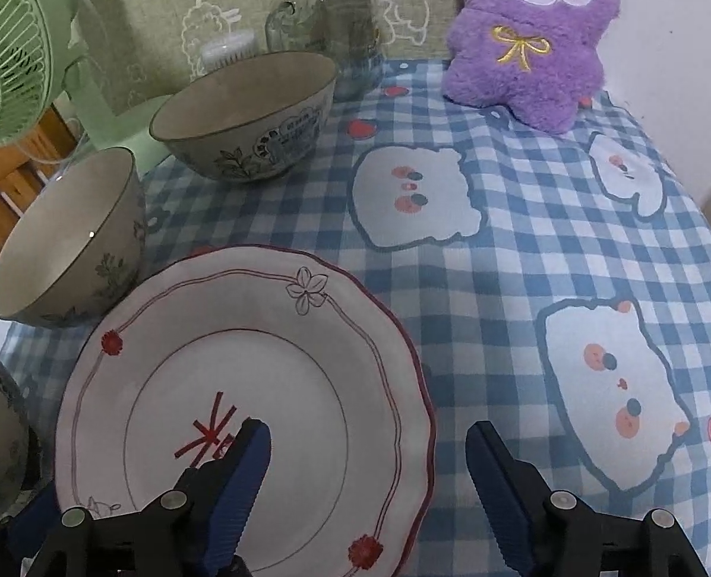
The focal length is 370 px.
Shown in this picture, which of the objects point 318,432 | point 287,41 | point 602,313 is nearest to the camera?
point 318,432

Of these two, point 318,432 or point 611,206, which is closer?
point 318,432

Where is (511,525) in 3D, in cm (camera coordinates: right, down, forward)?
(3.4, 5.0, 6.1)

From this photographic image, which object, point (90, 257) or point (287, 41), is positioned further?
point (287, 41)

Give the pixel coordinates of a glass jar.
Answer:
(329,15)

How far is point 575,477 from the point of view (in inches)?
4.80

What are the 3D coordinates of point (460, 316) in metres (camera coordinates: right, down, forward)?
(0.051, 0.013, 0.173)

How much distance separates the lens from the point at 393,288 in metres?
0.19

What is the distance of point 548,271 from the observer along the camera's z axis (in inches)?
7.18

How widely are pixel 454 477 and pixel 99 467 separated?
166 mm

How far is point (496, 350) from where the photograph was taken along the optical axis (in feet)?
0.53

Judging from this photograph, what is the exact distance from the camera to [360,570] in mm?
92

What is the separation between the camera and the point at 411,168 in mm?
237

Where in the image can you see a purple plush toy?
(531,21)

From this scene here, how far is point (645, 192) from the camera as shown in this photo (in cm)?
20.5

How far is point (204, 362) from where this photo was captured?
0.17m

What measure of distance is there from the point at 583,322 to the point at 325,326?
13.1cm

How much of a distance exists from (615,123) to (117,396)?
44.7cm

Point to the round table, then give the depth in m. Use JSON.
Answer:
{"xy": [549, 235], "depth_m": 0.197}

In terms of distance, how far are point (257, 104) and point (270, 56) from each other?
43 mm
